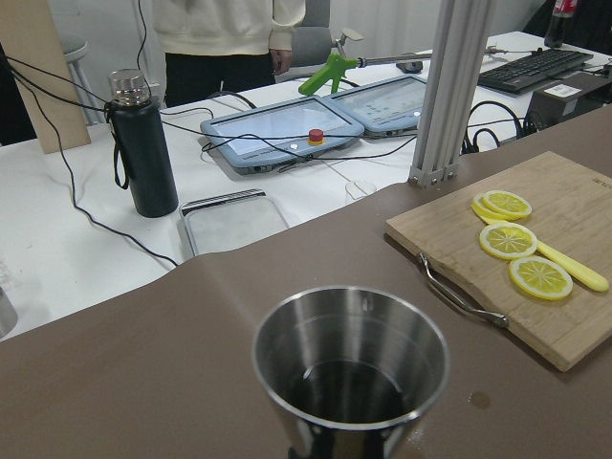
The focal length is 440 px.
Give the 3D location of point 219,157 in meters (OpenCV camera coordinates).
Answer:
(-0.176, -0.151, 0.900)

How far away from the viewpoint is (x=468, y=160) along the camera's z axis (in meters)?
0.67

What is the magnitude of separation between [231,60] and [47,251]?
3.002 feet

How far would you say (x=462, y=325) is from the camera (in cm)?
42.7

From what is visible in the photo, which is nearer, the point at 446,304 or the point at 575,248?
the point at 446,304

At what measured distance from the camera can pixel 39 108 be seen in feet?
2.81

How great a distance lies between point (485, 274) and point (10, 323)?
22.15 inches

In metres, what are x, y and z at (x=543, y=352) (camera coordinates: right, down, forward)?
(0.210, 0.106, 0.393)

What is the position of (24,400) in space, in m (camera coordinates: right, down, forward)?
(-0.232, 0.139, 0.364)

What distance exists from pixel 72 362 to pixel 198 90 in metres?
1.16

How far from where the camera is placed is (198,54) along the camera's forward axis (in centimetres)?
132.1

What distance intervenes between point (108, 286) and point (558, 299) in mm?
547

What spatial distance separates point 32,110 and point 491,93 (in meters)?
1.07

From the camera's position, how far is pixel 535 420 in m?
0.35

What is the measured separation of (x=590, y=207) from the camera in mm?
555

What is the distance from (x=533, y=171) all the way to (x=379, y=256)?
28.8 cm

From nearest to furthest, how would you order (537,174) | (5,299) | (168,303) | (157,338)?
(157,338) < (168,303) < (5,299) < (537,174)

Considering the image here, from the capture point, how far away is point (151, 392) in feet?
1.22

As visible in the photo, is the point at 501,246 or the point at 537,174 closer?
the point at 501,246

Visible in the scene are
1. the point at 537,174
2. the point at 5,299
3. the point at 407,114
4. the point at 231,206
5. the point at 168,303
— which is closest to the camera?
the point at 168,303

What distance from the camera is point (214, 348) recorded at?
1.329 ft

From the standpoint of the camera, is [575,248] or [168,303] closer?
[168,303]

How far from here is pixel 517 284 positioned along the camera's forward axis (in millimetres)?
439
